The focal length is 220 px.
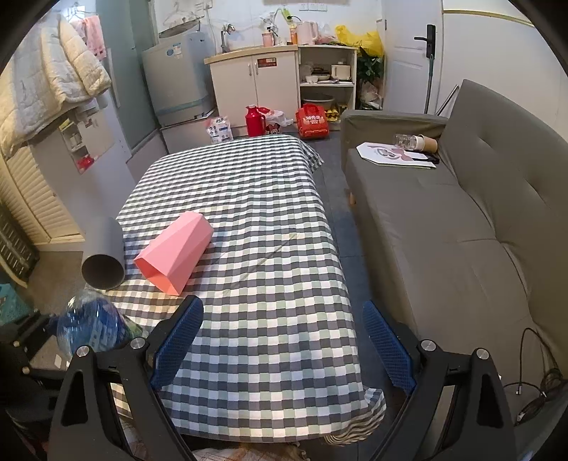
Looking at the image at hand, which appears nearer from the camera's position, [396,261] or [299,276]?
[299,276]

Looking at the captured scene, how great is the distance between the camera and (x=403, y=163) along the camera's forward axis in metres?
0.77

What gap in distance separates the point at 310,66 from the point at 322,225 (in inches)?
75.28

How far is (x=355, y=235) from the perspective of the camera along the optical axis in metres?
0.97

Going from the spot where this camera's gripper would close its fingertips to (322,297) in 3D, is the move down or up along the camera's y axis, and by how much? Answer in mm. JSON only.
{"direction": "down", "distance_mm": 26}

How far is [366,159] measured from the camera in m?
0.79

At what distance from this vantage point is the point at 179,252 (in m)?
0.22

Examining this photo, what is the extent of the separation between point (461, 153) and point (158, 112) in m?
2.20

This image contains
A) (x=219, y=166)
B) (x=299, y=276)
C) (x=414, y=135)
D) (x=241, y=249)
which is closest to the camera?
(x=299, y=276)

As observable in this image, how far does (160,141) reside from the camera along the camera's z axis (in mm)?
1669

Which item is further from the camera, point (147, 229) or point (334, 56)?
point (334, 56)

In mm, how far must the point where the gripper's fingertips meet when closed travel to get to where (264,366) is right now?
103

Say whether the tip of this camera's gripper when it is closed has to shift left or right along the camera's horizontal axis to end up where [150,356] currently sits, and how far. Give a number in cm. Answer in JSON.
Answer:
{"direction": "left", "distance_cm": 5.0}

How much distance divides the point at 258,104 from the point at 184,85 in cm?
66.3

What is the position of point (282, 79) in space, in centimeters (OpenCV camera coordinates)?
(-1.6, -127.8, 142.0)

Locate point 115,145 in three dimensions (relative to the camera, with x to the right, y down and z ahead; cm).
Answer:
(-117.0, -64.4, 108.5)

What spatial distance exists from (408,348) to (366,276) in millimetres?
818

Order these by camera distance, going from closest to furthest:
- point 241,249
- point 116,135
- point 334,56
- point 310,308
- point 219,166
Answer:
point 310,308, point 241,249, point 219,166, point 116,135, point 334,56

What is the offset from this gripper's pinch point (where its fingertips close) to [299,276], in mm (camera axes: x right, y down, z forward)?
(16, 6, 116)

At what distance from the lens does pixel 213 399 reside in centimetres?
16.0

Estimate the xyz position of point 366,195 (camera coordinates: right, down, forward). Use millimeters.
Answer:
(277, -146, 694)

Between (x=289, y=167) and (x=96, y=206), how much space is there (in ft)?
4.24

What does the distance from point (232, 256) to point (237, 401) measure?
0.567ft

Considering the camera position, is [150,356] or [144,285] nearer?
[150,356]

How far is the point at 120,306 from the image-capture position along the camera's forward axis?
22.7cm

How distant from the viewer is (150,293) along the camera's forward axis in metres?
0.24

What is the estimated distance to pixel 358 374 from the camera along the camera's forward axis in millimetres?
171
